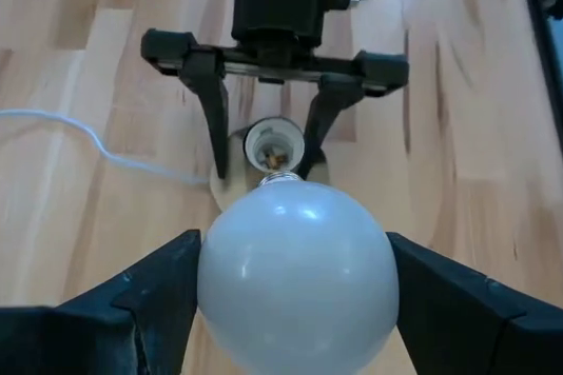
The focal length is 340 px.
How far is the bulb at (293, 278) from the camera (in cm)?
8.8
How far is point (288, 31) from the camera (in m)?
0.194
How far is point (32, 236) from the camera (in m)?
0.261
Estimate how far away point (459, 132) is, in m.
0.297
